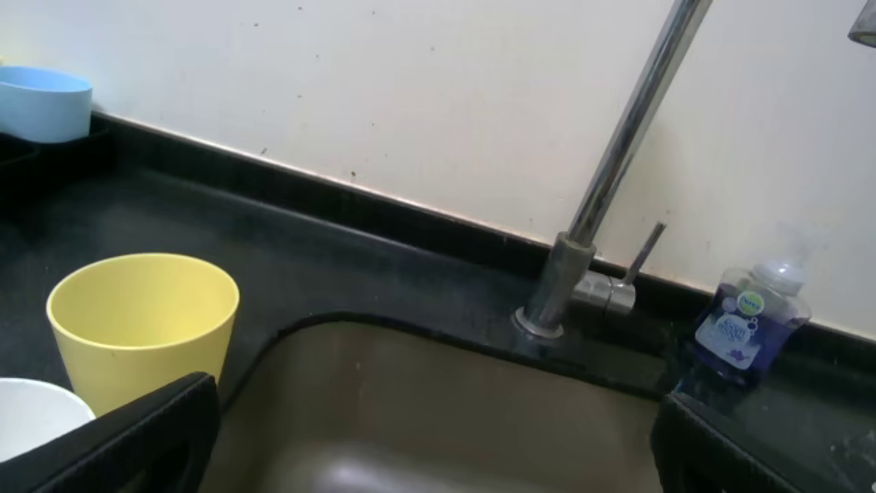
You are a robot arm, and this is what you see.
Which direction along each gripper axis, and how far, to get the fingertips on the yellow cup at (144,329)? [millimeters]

left by 170, down by 84, forward by 130

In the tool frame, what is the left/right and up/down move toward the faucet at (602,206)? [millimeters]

right by 142, down by 77

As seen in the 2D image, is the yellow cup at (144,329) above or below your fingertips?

above

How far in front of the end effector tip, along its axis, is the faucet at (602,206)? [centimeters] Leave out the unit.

30

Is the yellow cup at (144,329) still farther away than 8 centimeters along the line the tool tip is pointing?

yep

